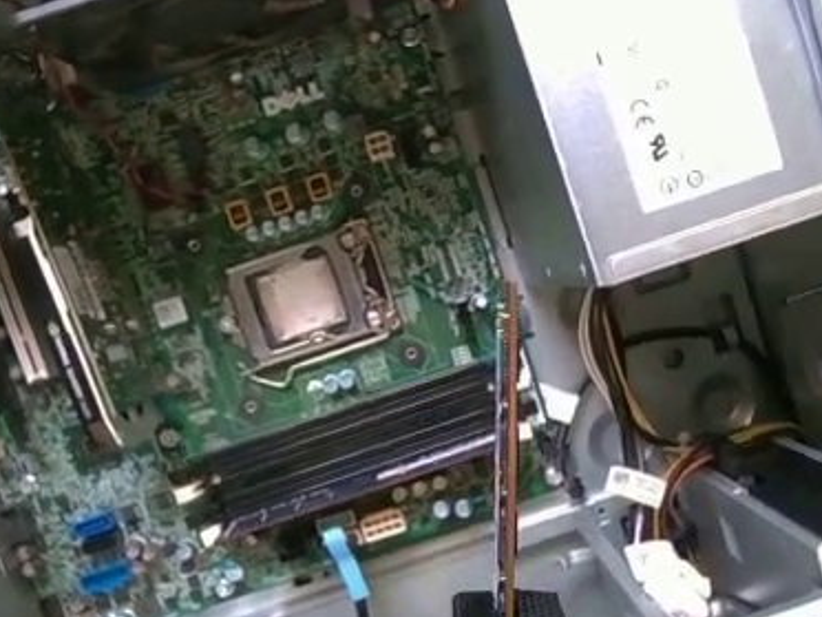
gripper aperture needed for the processor socket near (308, 301)? Round it. Write numbers in words. Answer: Seven centimetres.
what depth is the processor socket near (308, 301) at
Round it. Write numbers in words. Answer: Thirty-eight centimetres.
